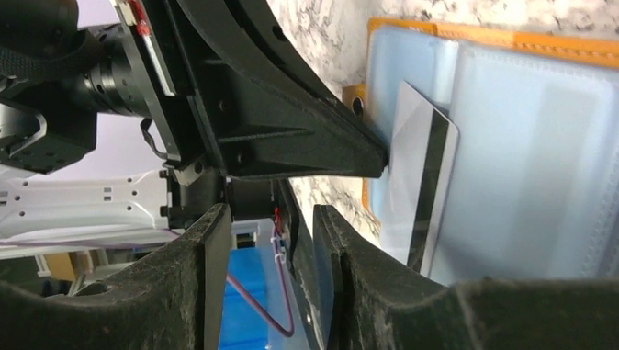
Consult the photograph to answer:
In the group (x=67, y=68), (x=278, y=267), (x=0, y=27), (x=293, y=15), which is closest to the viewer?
(x=0, y=27)

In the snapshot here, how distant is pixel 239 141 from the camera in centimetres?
20.4

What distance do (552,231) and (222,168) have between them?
0.15 meters

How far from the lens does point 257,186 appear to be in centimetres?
52.0

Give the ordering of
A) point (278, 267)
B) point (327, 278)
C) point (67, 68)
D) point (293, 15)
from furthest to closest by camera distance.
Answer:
1. point (278, 267)
2. point (293, 15)
3. point (67, 68)
4. point (327, 278)

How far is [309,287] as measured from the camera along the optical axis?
0.41 meters

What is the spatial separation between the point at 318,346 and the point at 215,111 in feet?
0.95

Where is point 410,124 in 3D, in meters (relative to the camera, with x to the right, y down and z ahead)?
(0.039, -0.020, 0.156)

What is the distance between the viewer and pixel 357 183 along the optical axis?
250 mm

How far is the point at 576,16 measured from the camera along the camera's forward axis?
0.309 ft

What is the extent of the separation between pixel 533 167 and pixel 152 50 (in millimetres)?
151

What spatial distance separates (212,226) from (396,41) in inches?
4.12

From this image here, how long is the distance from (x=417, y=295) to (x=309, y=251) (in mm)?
369

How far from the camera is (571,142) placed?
0.279 ft

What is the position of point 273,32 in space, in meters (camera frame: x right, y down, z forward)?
(-0.018, -0.069, 0.191)

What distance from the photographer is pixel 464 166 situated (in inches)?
4.83

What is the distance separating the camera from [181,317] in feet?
0.25

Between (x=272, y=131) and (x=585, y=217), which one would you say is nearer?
(x=585, y=217)

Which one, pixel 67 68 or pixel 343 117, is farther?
pixel 67 68

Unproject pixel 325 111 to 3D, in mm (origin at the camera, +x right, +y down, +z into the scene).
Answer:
(7, -29, 179)

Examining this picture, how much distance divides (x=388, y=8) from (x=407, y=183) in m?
0.09

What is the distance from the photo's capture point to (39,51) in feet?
0.62

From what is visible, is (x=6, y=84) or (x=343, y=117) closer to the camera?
(x=343, y=117)
